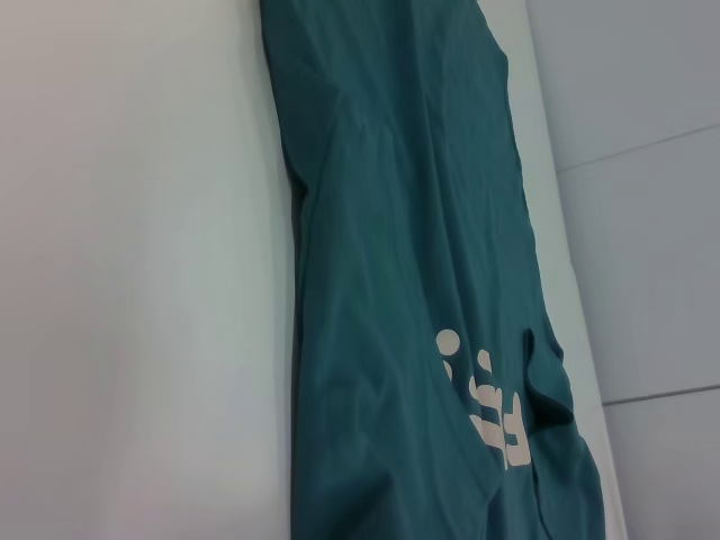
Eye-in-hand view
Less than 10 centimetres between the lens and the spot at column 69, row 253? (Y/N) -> N
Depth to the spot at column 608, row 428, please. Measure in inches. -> 36.6
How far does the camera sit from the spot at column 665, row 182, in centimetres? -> 101.3
